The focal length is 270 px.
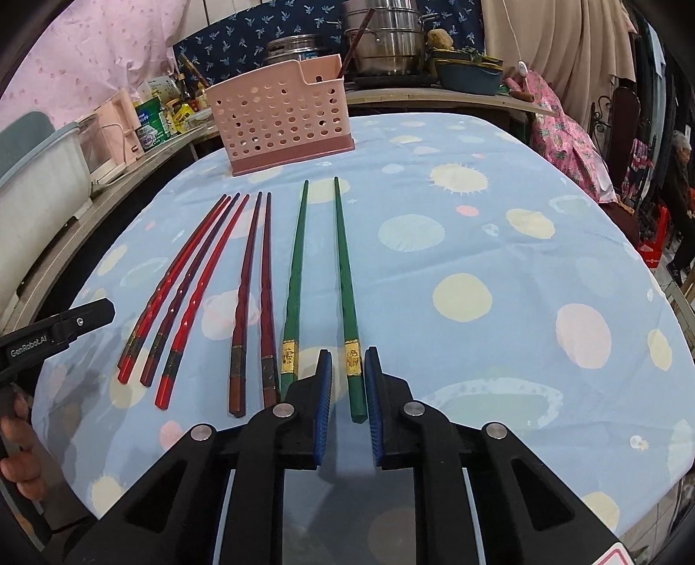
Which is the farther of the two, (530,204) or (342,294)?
(530,204)

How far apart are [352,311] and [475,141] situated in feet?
1.12

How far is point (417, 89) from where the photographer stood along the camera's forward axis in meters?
0.65

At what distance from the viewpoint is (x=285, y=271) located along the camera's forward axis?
183 mm

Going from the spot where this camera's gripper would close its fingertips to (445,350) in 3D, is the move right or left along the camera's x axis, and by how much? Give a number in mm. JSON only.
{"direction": "right", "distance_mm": 47}

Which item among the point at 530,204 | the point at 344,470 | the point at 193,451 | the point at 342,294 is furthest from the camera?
the point at 530,204

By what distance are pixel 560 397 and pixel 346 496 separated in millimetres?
109

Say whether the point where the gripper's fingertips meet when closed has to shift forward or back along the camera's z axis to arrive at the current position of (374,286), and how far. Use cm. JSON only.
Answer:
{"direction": "forward", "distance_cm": 3.3}

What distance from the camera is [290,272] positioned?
182mm

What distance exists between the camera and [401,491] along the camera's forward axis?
85mm

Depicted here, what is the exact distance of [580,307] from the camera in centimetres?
12.2

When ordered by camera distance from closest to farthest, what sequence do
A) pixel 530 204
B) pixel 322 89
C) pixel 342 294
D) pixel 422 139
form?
1. pixel 342 294
2. pixel 530 204
3. pixel 322 89
4. pixel 422 139

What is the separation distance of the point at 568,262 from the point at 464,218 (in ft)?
0.30

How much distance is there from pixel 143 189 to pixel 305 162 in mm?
417

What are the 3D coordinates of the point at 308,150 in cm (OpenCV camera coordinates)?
(-5.6, -19.2, 32.8)

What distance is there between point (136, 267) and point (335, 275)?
0.794ft

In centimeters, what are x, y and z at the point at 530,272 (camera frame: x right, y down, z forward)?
(11.8, -1.3, 14.7)

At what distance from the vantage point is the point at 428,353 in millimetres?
127

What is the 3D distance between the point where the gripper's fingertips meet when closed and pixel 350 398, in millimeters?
18

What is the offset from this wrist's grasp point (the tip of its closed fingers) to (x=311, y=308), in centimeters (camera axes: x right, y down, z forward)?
(-2.4, -2.7, 2.8)

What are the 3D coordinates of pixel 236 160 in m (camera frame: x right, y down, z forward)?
(-0.164, -0.191, 0.334)

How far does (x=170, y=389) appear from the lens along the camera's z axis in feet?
0.42

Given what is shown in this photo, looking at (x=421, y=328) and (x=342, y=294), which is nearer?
(x=421, y=328)

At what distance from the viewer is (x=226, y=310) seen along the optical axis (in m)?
0.17

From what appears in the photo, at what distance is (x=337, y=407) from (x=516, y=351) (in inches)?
3.67

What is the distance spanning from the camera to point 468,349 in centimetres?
12.3

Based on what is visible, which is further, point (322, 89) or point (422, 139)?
point (422, 139)
